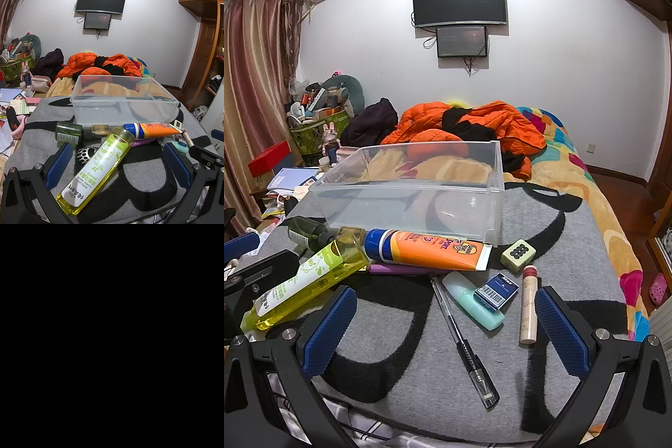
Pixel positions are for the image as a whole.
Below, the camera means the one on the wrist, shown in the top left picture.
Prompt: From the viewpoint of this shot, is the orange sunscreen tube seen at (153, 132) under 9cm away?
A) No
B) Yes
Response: A) No

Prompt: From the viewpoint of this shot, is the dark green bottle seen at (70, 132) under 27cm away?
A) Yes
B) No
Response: A) Yes

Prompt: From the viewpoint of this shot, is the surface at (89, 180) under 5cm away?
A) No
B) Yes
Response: A) No

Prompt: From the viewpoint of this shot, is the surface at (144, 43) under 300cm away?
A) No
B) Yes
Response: B) Yes

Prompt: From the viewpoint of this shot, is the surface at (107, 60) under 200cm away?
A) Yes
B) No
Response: A) Yes

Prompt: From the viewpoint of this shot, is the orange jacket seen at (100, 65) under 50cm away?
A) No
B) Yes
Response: A) No

